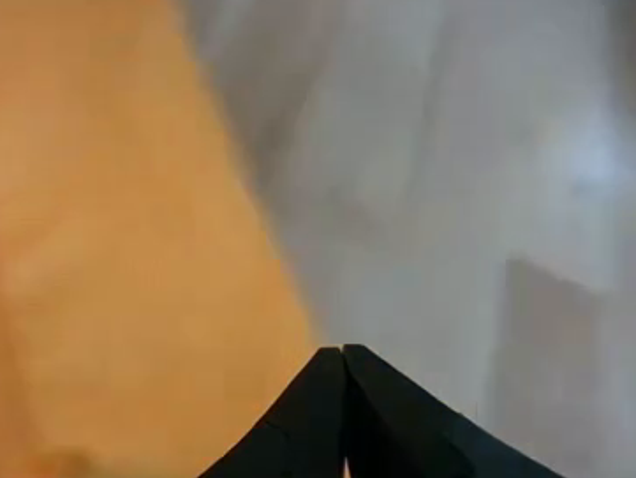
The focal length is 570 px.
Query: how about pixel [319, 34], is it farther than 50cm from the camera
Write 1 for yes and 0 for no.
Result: 0
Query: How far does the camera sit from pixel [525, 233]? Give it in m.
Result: 0.232m.
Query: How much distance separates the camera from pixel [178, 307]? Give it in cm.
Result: 15.4cm.
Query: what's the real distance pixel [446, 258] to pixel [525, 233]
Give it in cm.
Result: 4.2cm.
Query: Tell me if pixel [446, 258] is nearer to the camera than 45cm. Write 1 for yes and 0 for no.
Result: 1
